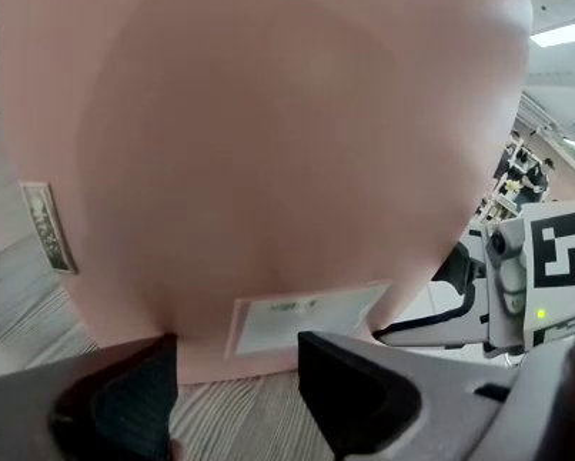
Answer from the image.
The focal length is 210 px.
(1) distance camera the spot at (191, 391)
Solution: 15.2 cm.
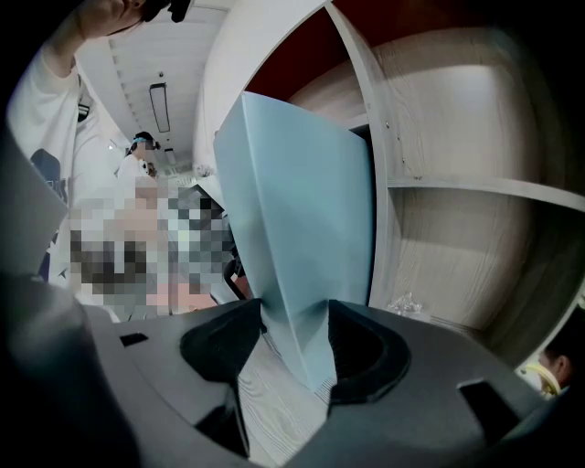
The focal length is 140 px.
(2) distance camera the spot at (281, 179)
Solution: 6.6 cm.
